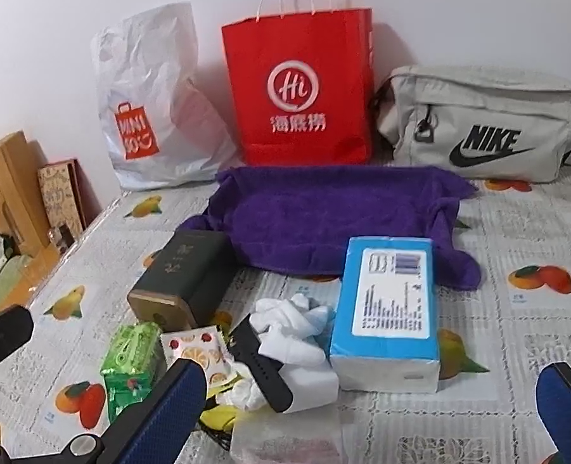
Looking through the camera, the point at <564, 130> is about 504mm away.
The camera's distance to the point at <140, 165> is greater than its distance to the point at <380, 459> by 409mm.
In camera coordinates, the point at <497, 174> has a depth of 567mm.
